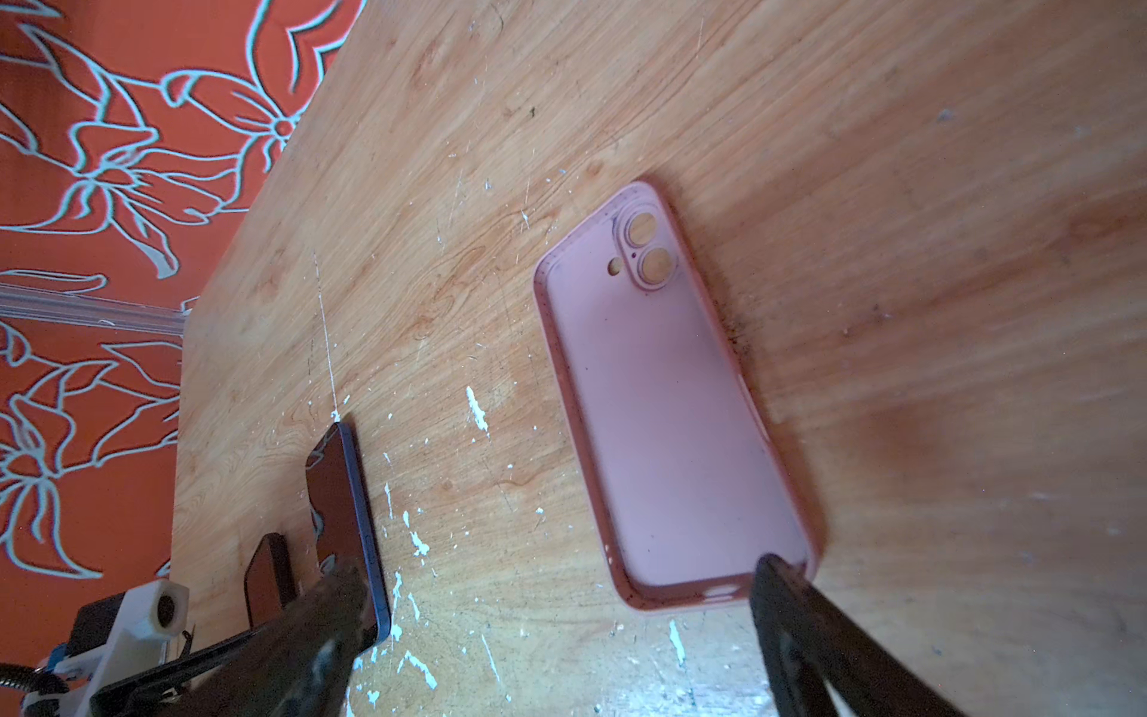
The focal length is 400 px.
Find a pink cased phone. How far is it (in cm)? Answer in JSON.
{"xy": [687, 484], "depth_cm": 14.9}
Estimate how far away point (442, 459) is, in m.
0.24
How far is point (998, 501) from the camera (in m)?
0.10
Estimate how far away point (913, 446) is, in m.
0.11
